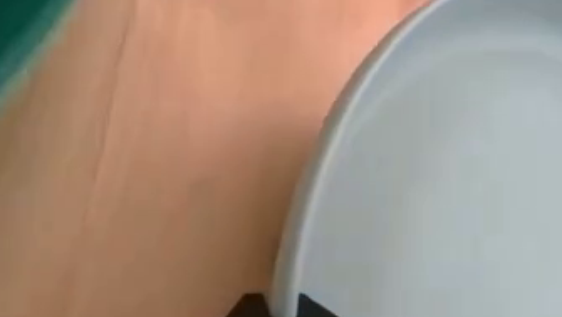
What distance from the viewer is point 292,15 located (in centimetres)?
19.4

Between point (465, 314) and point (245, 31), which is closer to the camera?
point (465, 314)

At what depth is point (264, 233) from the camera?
0.166 m

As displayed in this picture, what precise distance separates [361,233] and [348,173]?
1.5 centimetres

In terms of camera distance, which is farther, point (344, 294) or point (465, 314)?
point (465, 314)

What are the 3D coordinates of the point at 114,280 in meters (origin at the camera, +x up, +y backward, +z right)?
(-0.032, -0.136, -0.044)

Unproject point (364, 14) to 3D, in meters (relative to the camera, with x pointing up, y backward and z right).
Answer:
(0.053, -0.215, 0.030)

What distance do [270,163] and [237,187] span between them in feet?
0.050

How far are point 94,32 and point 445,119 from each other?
0.096m

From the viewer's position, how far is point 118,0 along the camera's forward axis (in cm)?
15.6

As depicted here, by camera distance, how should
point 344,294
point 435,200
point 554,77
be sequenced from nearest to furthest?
point 344,294, point 435,200, point 554,77

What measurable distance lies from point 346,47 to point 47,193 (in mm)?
120

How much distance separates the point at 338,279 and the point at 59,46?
0.307 ft

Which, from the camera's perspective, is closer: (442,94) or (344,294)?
(344,294)

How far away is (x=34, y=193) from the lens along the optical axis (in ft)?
0.422

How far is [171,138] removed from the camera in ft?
0.511

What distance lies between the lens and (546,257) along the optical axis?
0.539 ft

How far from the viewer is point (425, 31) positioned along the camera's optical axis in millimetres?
133

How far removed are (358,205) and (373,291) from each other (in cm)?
2.1

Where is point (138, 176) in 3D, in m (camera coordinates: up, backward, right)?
(-0.005, -0.147, -0.040)

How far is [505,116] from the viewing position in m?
0.159

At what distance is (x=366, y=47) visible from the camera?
0.692 feet

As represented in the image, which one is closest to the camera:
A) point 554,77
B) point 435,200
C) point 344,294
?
point 344,294
